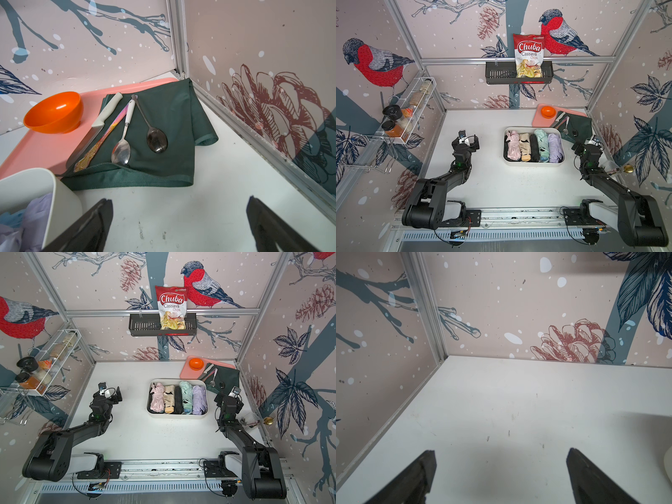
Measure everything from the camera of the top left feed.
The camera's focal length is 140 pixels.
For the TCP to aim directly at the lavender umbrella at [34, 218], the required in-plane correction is 155 millimeters left and 64 millimeters down.
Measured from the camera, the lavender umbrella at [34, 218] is 152 millimeters away.
